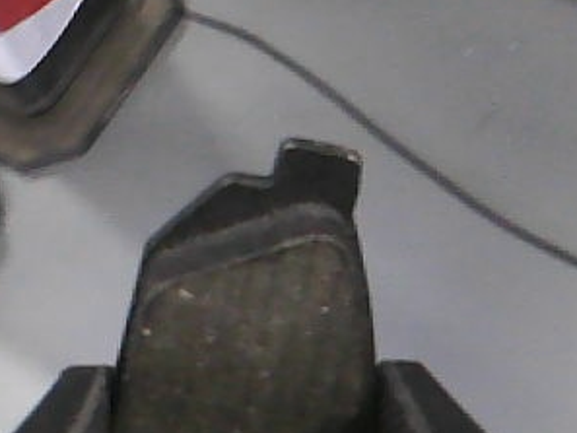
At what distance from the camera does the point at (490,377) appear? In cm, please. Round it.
106 cm

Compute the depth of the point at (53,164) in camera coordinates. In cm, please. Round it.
125 cm

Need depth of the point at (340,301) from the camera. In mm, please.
119 mm

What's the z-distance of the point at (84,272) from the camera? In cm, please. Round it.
119 cm

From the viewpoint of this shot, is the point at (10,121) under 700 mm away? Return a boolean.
false

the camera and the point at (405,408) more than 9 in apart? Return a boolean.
false

